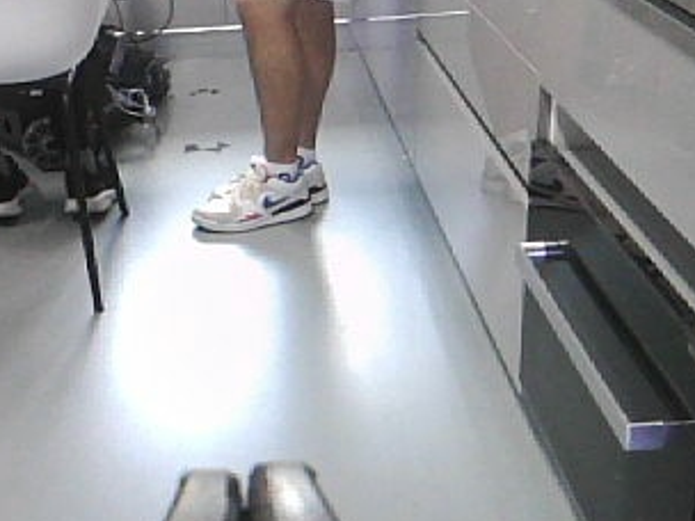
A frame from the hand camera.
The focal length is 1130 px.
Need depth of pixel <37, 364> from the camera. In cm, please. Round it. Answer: 202 cm
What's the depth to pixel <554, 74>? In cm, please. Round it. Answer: 140 cm
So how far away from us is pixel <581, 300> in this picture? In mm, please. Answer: 1350 mm
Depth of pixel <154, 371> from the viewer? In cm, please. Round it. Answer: 199 cm
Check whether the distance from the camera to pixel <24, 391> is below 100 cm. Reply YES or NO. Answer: NO
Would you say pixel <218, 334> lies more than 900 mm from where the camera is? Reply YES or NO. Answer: YES
